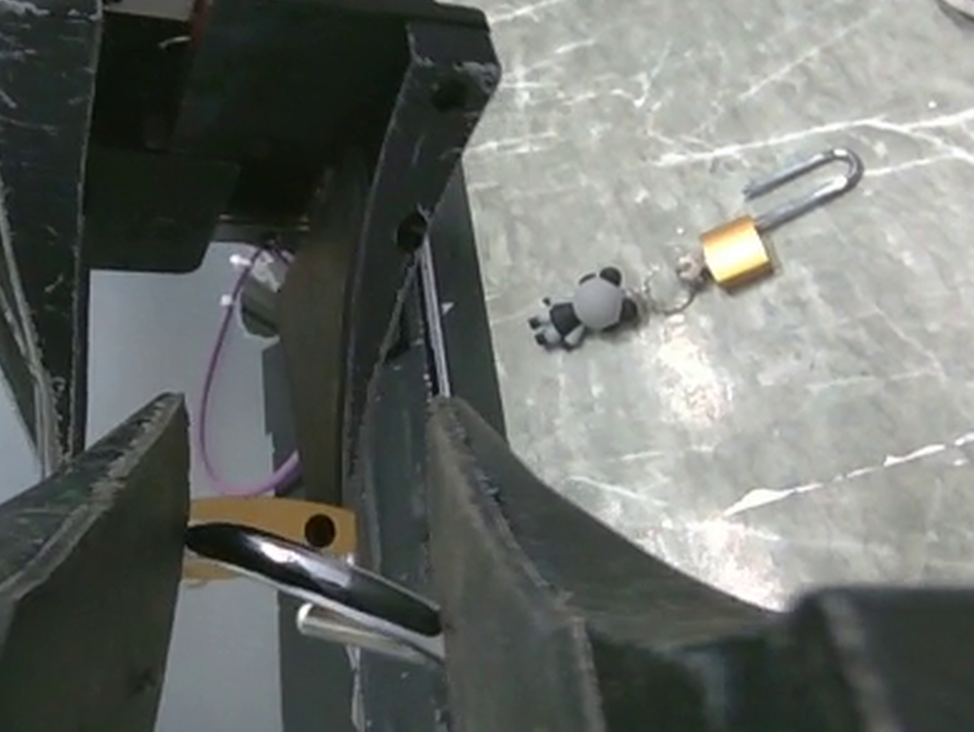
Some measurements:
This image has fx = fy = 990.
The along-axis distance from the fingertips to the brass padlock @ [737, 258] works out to 0.235 m.
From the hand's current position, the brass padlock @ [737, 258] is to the right.
